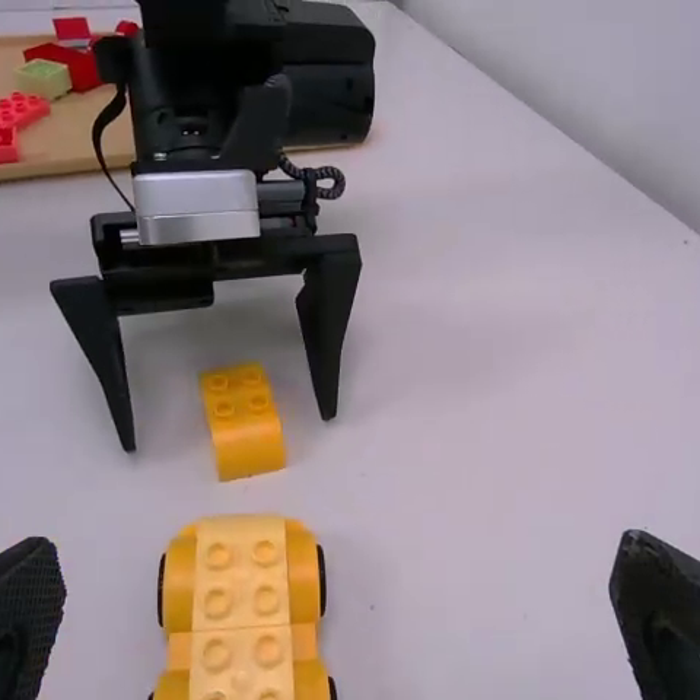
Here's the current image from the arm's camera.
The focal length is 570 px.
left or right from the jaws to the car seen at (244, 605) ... left
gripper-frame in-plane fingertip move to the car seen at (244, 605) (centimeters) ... left: 3.0; down: 8.4
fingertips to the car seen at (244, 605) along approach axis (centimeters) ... 6.4
